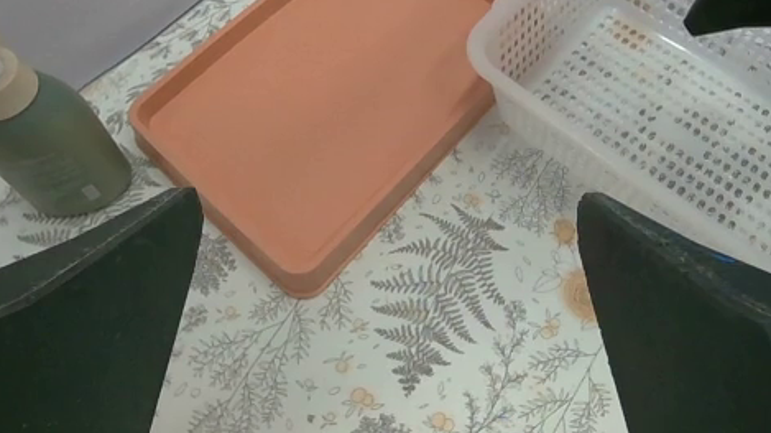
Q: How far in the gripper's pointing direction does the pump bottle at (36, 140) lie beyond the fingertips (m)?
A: 0.195 m
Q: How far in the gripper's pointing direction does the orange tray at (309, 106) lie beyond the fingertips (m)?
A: 0.306 m
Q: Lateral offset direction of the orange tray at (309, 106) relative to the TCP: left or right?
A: left
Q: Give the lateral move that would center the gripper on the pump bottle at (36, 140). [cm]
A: 24.8 cm left
